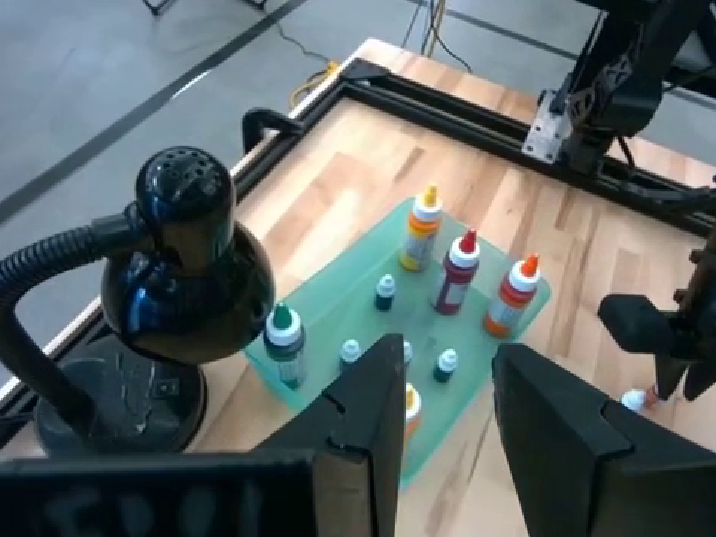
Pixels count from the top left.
Operator: In an unaltered print of this photo, which half, right or left, should you tell a friend to check for the part of the black round-based stand @ column 149, row 394? Return JSON.
Robot: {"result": "left"}
Operator: After the wrist spins the camera 360 degrees about its viewing axis, where does the black round-based stand @ column 149, row 394 appear, right or left? Return JSON.
Robot: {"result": "left"}
